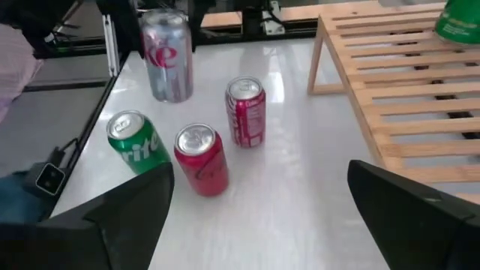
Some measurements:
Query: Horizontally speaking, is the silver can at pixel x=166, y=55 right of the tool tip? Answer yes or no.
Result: no
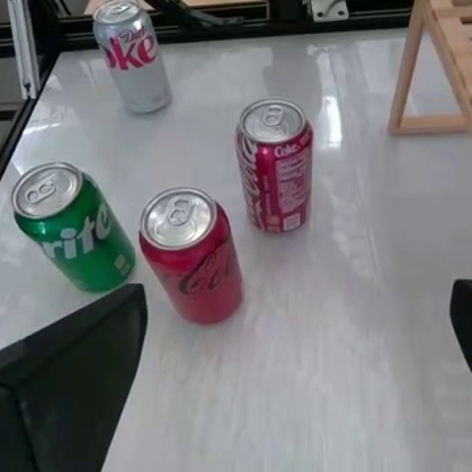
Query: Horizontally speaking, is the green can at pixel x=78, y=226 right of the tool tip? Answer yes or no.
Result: no
